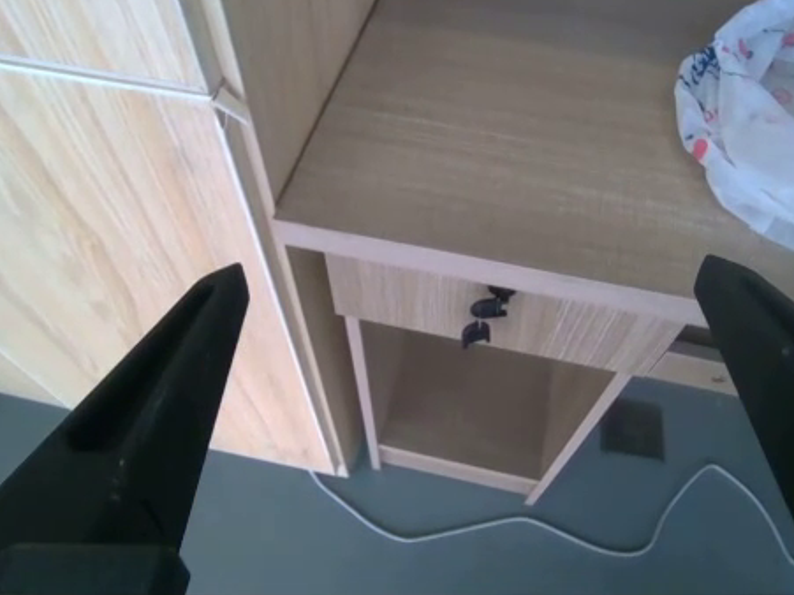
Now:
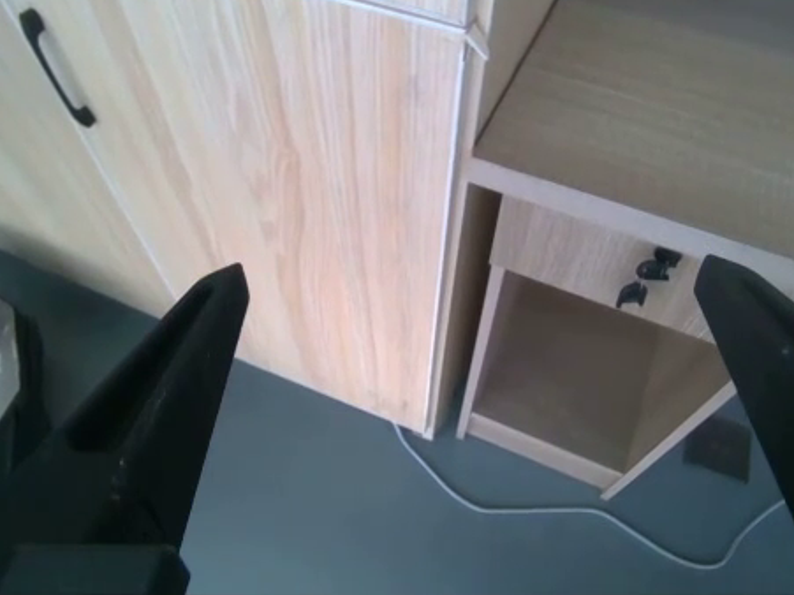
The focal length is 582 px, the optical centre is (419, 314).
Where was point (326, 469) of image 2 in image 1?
[241, 527]
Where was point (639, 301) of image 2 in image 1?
[486, 338]
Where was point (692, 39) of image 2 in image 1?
[509, 51]
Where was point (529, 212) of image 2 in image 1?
[354, 265]
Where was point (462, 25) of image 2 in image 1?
[205, 92]
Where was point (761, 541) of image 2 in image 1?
[684, 517]
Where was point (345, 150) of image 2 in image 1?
[142, 225]
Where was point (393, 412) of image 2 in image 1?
[297, 459]
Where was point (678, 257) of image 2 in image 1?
[511, 294]
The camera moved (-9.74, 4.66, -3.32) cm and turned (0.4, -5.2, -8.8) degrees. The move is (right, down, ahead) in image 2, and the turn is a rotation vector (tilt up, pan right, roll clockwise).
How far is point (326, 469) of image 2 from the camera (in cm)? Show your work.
Match in image 1: (241, 527)
Lens distortion: small
Without the rotation = (241, 527) rotated by (-0.4, 5.2, 8.8) degrees = (267, 501)
Shift in x = 267 − 326 = -59 px
Pixels from centre = 267 − 419 = -152 px
Depth = (focal length × move right − pixels from centre × move ahead) / shift = (582 × (-9.74) − (-152) × (-3.32)) / (-59) = (-5668.68 − 504.64) / (-59) = -6173.32 / (-59) = 104.6 cm
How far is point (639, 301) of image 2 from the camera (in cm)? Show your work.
Match in image 1: (486, 338)
Lens distortion: small
Without the rotation = (486, 338) rotated by (-0.4, 5.2, 8.8) degrees = (535, 357)
Shift in x = 535 − 639 = -104 px
Pixels from centre = 535 − 419 = 116 px
Depth = (focal length × move right − pixels from centre × move ahead) / shift = (582 × (-9.74) − 116 × (-3.32)) / (-104) = (-5668.68 − (-385.12)) / (-104) = -5283.56 / (-104) = 50.8 cm
